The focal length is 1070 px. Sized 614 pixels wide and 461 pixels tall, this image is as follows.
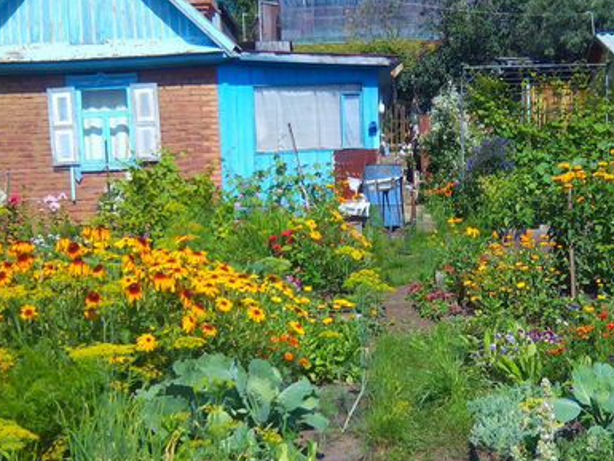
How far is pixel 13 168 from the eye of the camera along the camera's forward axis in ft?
54.4

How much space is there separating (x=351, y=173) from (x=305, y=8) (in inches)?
918

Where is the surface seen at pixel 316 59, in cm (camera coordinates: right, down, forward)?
(15, -261, 1656)

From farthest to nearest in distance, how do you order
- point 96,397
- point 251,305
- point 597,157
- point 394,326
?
point 597,157 > point 394,326 > point 251,305 > point 96,397

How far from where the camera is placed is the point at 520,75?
2171 cm

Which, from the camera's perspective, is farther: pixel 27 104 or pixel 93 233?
pixel 27 104

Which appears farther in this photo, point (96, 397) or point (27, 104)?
point (27, 104)

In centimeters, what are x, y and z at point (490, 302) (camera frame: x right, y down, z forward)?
(146, 57, 846)

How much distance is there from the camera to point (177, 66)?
1615cm

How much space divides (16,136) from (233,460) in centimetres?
1225

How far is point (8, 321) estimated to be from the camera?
6.14 m

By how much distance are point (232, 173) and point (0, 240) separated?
21.1 feet

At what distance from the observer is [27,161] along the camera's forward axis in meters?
16.5

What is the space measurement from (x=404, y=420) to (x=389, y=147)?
605 inches

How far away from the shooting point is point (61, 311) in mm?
6058

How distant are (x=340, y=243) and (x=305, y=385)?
503 cm

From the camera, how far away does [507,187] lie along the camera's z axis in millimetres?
11902

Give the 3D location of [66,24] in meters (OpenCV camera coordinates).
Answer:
(-3.56, -3.05, 16.24)

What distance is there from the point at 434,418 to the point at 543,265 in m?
2.95

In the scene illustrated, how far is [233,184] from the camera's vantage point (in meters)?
15.2

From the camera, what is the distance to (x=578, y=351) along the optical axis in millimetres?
6837

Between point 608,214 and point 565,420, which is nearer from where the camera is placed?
point 565,420

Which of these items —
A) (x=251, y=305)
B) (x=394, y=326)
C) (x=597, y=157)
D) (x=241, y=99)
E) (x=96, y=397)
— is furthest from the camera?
(x=241, y=99)
